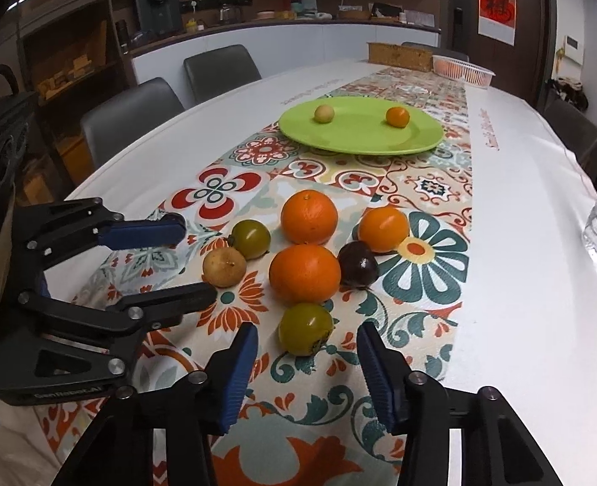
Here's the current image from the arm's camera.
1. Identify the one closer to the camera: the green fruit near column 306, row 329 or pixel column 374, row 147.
The green fruit near column 306, row 329, it seems.
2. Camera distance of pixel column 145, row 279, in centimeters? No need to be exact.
It's roughly 18cm from the lens.
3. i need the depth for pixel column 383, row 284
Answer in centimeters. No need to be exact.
Roughly 16cm from the viewpoint.
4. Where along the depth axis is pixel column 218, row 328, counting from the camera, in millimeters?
The camera is 147mm from pixel column 218, row 328.
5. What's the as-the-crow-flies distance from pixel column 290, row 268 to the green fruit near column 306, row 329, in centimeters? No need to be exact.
3cm or so.
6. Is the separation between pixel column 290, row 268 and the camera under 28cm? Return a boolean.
True
